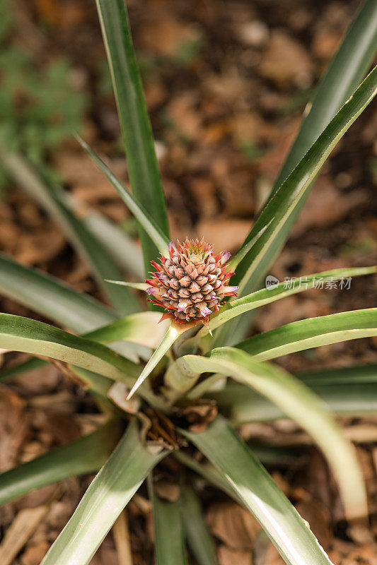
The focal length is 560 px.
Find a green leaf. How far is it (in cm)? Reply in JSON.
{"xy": [296, 411], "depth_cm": 45.2}
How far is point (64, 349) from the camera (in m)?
0.62
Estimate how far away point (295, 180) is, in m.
0.66
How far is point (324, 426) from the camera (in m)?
0.45
